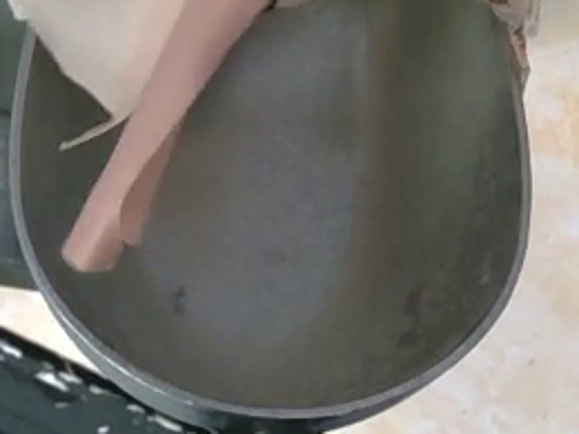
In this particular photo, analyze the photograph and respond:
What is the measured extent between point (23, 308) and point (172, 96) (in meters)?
0.371

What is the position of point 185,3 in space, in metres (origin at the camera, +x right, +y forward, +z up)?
(-0.013, 0.129, 0.027)

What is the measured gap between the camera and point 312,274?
0.515 ft

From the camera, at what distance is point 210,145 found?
0.536 feet

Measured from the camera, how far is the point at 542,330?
1.278ft

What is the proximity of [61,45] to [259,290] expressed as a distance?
1.87 inches

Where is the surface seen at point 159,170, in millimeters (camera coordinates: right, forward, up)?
(-20, 147, 7)

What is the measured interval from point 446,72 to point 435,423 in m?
0.285

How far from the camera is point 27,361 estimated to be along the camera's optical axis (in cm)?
49.3

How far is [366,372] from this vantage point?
5.63 inches

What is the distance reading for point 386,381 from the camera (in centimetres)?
14.0

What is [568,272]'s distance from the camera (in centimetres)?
37.8

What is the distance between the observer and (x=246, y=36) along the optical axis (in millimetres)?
170

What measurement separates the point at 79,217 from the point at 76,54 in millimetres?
23

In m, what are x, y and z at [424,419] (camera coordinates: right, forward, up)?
(0.061, 0.425, -0.091)

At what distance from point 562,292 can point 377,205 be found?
0.788 ft

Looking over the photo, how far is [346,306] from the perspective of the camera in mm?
154

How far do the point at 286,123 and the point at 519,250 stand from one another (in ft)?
0.148
